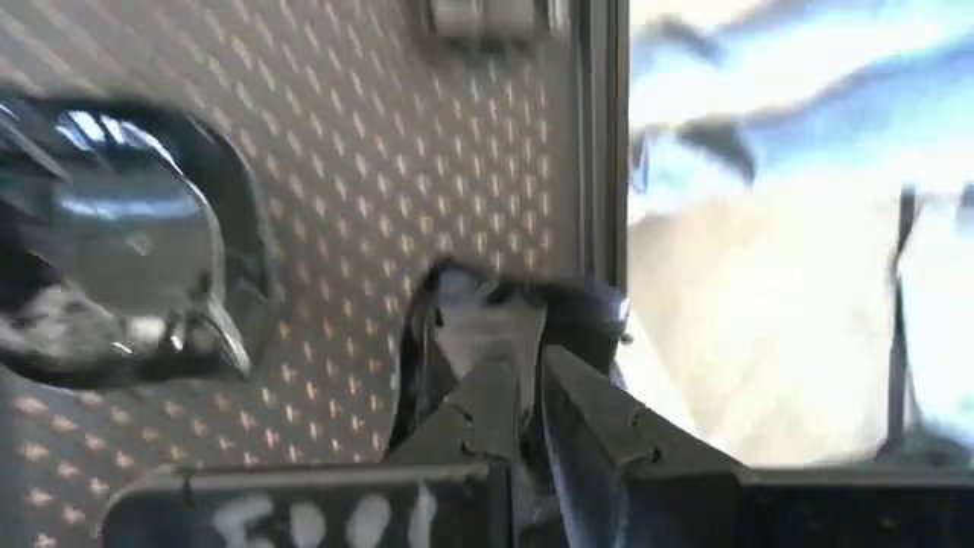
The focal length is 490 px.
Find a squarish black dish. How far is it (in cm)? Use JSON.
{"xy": [137, 242], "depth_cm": 15.4}
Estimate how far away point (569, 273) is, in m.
0.23
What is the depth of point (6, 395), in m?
0.16
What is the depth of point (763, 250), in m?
0.27
